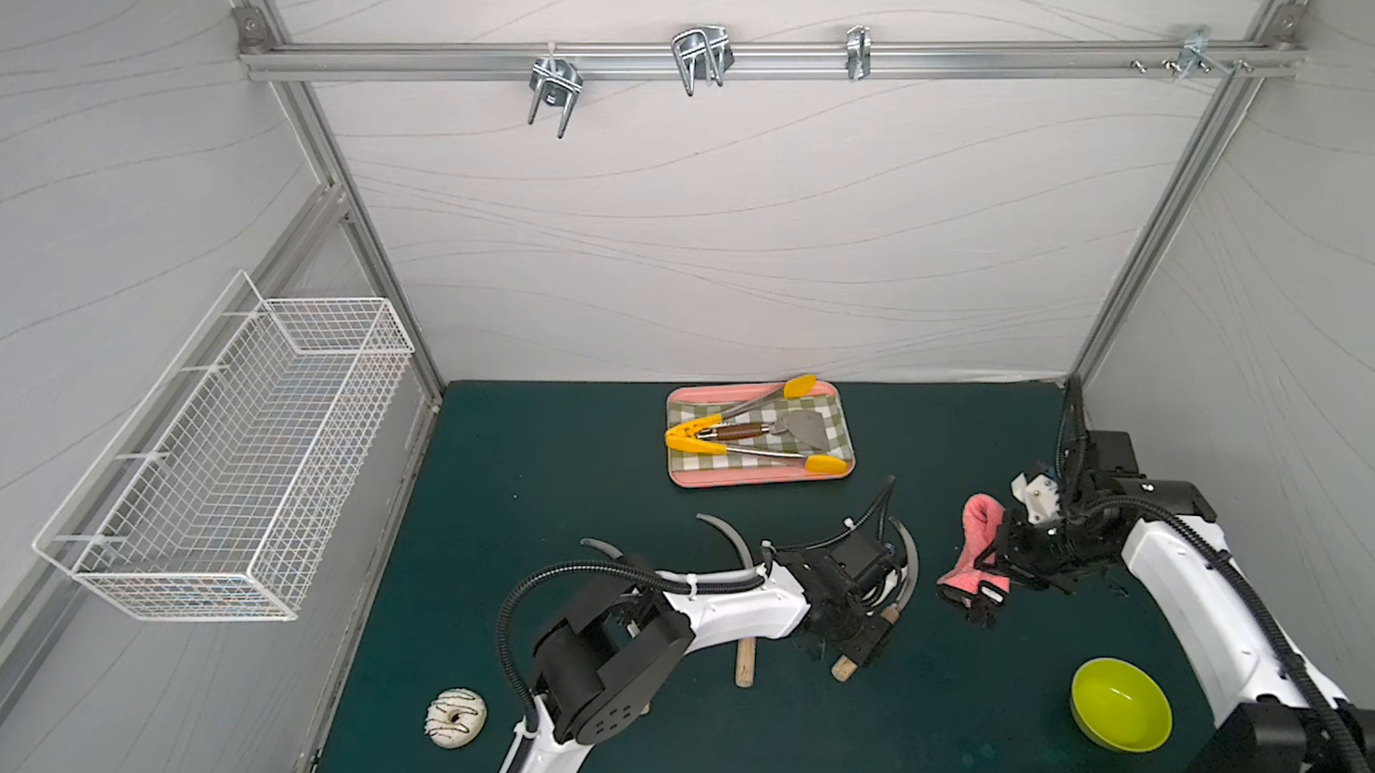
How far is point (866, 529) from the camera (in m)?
0.759
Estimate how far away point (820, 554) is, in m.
0.756
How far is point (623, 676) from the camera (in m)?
0.506
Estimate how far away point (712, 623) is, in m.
0.553
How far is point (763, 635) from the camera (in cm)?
64.9
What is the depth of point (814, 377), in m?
1.232
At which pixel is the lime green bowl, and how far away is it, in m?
(1121, 706), 0.866 m
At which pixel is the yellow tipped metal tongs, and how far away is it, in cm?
(683, 436), 111.6 cm
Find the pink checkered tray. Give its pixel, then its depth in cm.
(740, 432), 113.4 cm
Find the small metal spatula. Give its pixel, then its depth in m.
(809, 427), 1.167 m
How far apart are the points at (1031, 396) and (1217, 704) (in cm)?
87.4
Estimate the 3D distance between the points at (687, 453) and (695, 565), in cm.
20.6
